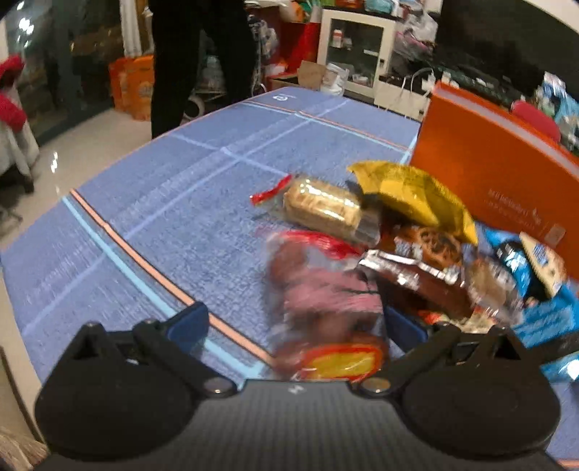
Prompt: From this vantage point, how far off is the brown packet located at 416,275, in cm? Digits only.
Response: 14.0

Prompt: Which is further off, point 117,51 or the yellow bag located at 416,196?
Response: point 117,51

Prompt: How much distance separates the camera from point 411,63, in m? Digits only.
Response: 1.222

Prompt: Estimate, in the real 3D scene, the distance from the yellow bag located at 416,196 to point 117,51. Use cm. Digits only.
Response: 234.4

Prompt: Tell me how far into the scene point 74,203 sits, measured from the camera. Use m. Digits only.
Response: 0.213

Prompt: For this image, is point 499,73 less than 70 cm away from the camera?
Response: no

